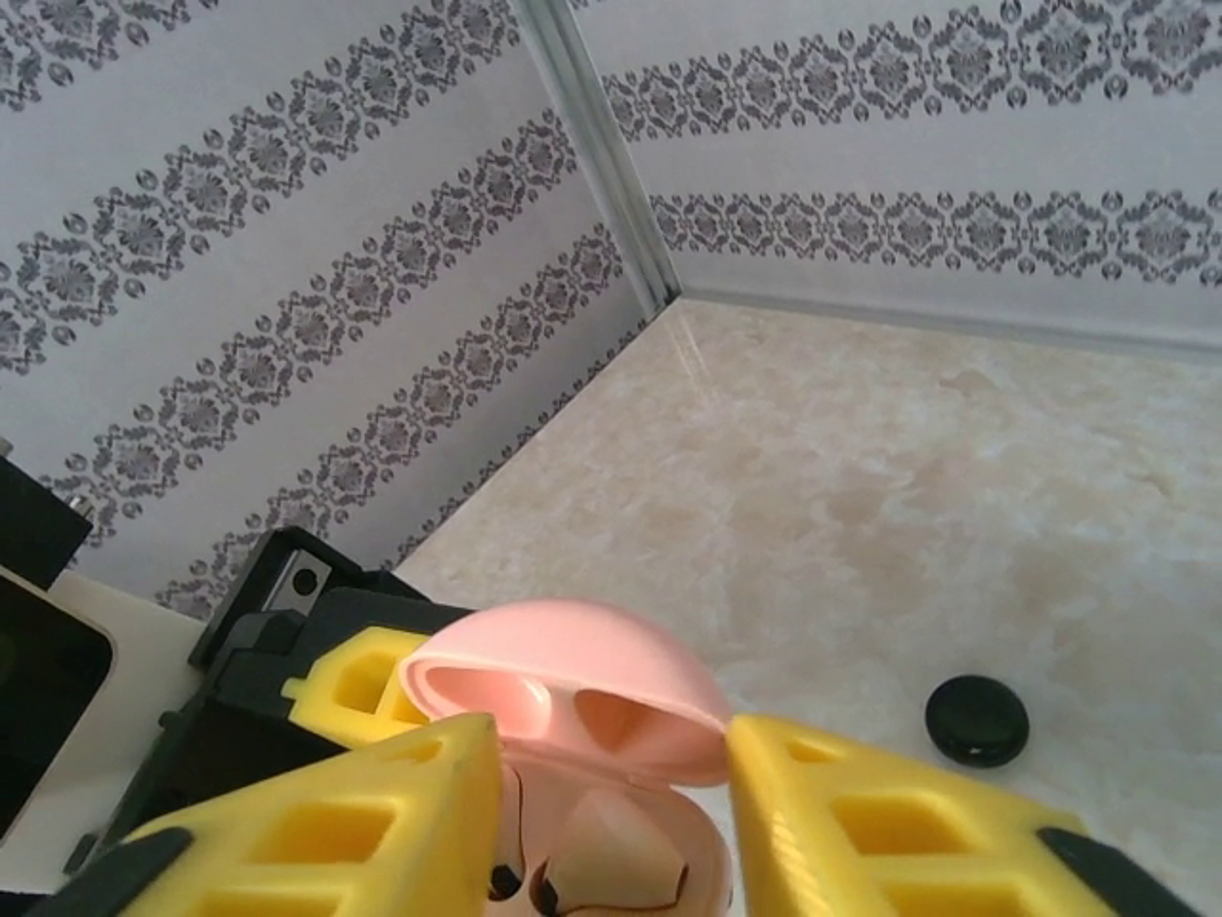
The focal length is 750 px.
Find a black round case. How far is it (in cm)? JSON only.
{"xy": [974, 719], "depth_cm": 38.1}
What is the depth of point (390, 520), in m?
0.772
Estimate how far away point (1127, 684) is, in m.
0.382
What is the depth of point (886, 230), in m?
0.654
